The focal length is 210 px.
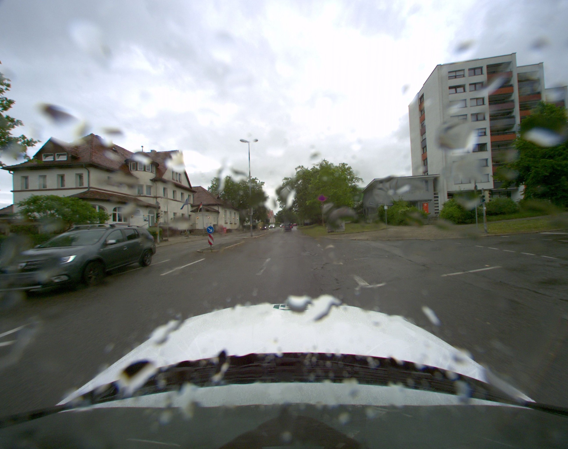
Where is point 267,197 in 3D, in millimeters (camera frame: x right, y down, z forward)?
(-5364, -6661, 56051)

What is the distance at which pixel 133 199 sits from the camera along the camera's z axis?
27.1 m

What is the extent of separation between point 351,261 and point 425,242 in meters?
8.17

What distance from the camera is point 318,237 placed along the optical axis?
21601 millimetres

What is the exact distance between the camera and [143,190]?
28.7 metres

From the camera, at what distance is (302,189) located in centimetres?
4362

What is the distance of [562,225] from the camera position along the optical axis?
1607cm

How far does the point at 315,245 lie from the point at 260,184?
150 feet

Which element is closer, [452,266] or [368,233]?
[452,266]

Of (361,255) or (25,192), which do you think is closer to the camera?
(361,255)

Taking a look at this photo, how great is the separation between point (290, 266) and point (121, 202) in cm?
2472

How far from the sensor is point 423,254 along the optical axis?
9234 millimetres

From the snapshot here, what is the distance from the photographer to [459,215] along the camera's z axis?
23.7 metres

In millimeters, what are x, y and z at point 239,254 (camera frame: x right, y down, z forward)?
(-2396, 1536, 10440)

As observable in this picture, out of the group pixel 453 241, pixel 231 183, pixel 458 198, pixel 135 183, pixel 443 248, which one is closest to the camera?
pixel 443 248

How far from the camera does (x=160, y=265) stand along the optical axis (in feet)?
26.1

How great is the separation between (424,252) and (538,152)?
19818 mm

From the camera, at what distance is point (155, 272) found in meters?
6.86

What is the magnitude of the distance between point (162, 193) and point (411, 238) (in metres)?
31.3

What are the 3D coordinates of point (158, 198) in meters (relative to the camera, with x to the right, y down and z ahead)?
(-18.06, -3.36, 29.75)

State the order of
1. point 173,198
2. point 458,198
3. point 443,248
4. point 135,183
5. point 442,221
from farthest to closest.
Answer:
1. point 173,198
2. point 135,183
3. point 442,221
4. point 458,198
5. point 443,248

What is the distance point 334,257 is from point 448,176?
38902 millimetres

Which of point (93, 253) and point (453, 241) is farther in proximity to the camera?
point (453, 241)
